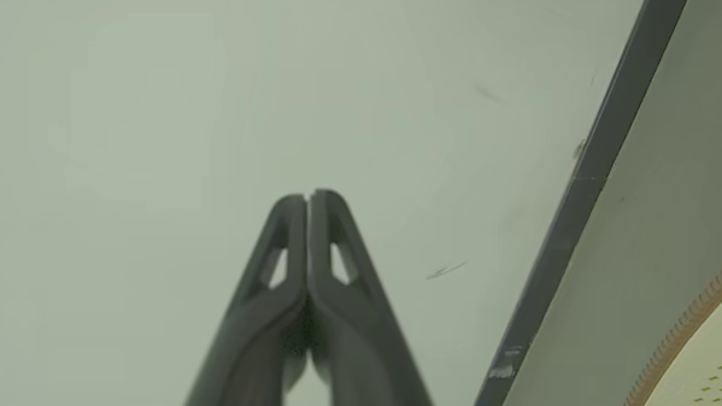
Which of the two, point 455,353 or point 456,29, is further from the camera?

That's point 455,353.

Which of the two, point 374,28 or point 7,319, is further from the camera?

That's point 7,319.

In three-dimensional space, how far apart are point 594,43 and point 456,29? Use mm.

I'd say 152 mm.

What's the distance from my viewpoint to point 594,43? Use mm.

The depth is 641 mm.

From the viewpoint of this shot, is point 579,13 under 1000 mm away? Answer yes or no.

Yes.

